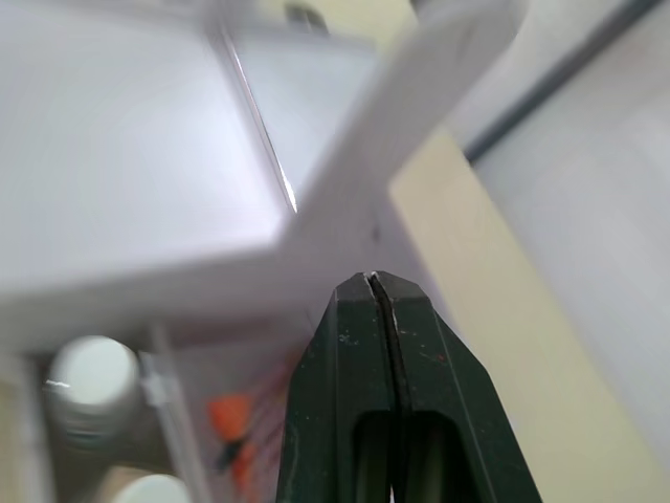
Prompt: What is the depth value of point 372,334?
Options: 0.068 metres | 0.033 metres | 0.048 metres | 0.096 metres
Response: 0.068 metres

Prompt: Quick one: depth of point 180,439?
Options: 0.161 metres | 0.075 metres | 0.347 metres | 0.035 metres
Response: 0.161 metres

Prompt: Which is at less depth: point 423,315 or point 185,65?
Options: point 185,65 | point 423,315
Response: point 423,315

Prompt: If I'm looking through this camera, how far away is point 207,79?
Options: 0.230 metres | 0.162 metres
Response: 0.230 metres

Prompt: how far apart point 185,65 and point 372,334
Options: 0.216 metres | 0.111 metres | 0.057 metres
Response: 0.216 metres

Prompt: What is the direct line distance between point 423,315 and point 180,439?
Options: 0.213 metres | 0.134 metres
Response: 0.134 metres

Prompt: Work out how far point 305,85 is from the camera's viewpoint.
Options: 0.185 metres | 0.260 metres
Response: 0.260 metres

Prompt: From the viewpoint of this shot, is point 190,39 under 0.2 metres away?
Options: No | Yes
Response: No

